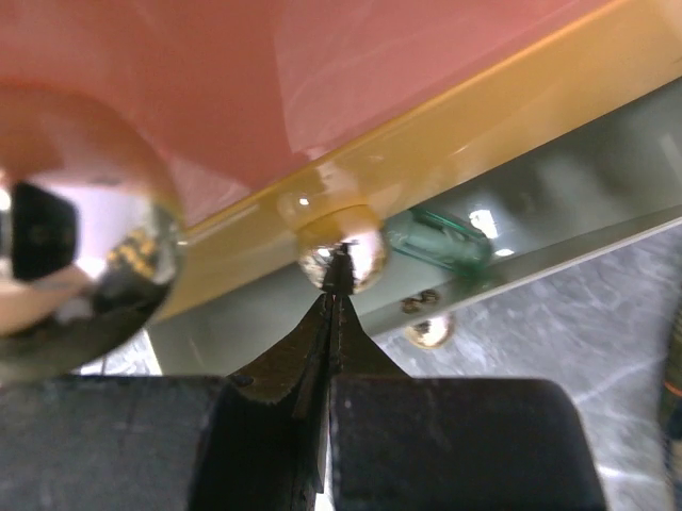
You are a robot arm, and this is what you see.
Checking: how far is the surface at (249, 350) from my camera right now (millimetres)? 269 millimetres from the camera.
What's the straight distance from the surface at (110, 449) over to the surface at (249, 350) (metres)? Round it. That's roughly 0.25 metres.
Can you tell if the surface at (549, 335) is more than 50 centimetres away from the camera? No
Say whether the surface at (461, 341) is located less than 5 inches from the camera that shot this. No
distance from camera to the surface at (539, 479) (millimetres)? Around 29 millimetres.
